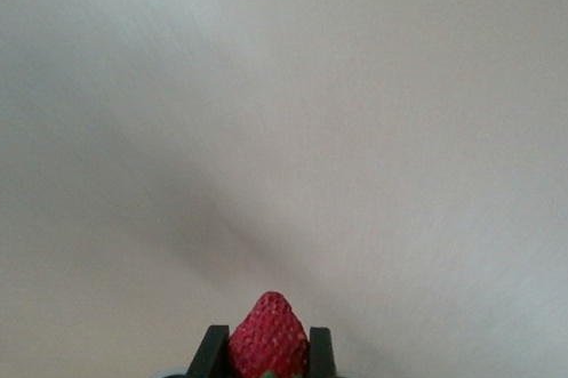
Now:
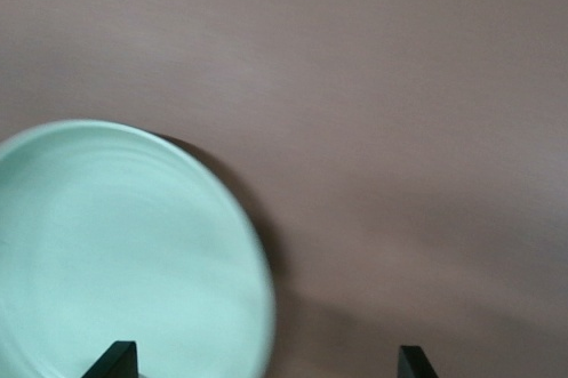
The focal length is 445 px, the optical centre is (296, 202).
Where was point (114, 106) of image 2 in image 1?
out of view
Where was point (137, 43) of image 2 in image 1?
out of view
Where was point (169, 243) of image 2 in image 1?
out of view
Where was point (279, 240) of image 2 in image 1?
out of view
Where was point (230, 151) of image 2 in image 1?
out of view
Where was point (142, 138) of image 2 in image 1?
out of view
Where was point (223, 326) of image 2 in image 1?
out of view
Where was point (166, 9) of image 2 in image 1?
out of view
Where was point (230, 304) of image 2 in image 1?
out of view
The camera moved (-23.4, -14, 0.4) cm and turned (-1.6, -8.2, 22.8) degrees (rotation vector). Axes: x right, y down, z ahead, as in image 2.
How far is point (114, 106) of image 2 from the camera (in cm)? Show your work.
In image 1: out of view, so can't triangulate
Depth: about 25.5 cm
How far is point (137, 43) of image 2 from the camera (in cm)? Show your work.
In image 1: out of view, so can't triangulate
Depth: about 24.8 cm
